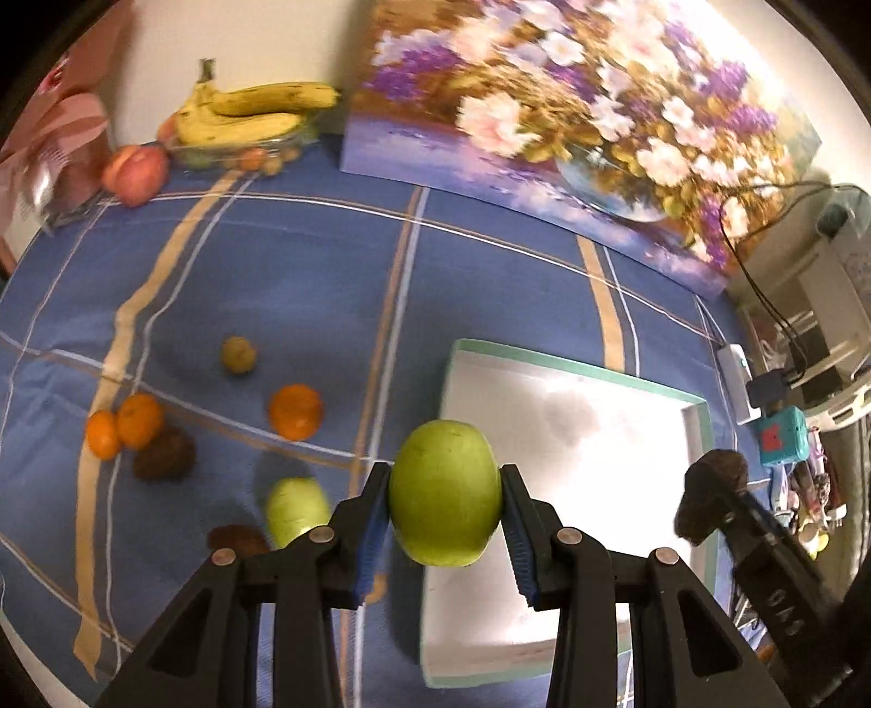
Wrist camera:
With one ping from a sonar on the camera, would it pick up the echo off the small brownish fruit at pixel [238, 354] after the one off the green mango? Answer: yes
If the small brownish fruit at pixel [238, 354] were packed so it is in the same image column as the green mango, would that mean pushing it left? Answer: no
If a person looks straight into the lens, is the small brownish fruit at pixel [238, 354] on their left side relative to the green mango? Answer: no
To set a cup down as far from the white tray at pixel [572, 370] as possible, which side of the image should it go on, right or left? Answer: left
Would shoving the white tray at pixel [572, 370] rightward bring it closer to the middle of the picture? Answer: no
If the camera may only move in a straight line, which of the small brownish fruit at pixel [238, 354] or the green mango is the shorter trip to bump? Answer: the green mango
